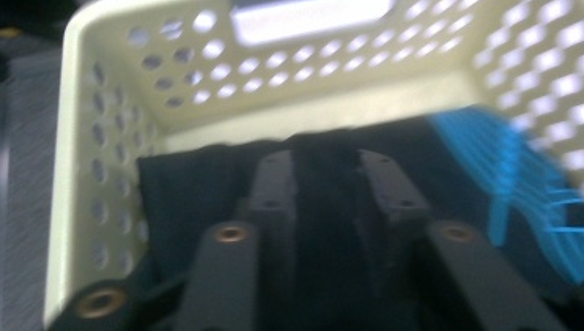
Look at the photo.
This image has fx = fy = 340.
Q1. What is the depth value of the basket at (x=76, y=128)? Tell me briefly.
A1. 115 mm from the camera.

Q2. Looking at this photo, what's the depth of the point at (x=22, y=141)? Tell me briefly.
A2. Approximately 963 mm.

Q3. From this vantage point, how far off is the point at (x=183, y=208)? Answer in a sentence.
A3. The point at (x=183, y=208) sits about 159 mm away.

Q4. how far the black cloth at (x=186, y=189) from the basket at (x=76, y=128)
Tell me briefly.
A4. About 59 mm.

